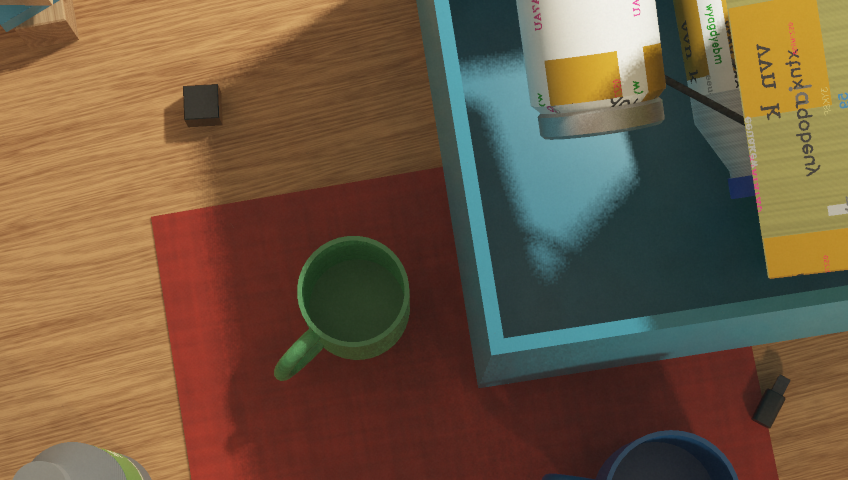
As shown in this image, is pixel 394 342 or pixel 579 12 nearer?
pixel 579 12

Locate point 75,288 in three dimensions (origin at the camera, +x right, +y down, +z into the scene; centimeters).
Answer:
(-23.2, 3.2, 123.7)

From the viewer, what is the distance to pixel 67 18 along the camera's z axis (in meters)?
1.225

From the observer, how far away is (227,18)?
1267 mm

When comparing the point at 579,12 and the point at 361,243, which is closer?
the point at 579,12

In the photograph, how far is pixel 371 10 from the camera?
126.8 cm

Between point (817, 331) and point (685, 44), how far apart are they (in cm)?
20.5

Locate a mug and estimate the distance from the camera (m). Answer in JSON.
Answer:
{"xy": [349, 303], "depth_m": 1.230}

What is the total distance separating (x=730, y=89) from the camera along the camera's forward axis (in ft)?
3.760

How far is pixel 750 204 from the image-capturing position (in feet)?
4.078

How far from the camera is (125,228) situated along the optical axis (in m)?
1.243

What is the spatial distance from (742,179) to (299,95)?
0.306m

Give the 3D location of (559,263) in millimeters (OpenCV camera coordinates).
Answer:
(90, 16, 1236)

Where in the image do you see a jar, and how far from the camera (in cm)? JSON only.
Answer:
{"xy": [592, 65], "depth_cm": 103.8}

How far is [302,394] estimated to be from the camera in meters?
1.225

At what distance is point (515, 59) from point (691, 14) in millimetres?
149

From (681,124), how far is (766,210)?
1.063ft

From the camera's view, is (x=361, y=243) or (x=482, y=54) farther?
(x=482, y=54)

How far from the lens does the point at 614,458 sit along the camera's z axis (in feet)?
3.786
